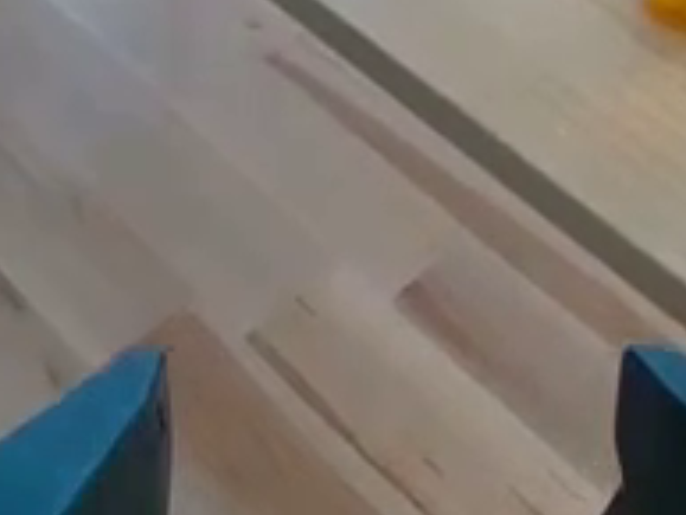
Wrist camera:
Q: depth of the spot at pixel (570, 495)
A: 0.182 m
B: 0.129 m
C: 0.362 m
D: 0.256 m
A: C
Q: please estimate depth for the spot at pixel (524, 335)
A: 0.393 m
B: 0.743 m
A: A
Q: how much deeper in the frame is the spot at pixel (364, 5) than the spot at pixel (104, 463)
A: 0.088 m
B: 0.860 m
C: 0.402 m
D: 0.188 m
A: D
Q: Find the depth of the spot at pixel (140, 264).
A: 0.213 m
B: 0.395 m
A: B
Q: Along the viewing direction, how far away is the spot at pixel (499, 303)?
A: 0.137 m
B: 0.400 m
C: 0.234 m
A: B
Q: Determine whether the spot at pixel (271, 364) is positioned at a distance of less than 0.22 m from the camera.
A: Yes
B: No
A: B
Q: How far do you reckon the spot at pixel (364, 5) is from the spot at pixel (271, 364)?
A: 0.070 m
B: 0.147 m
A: B
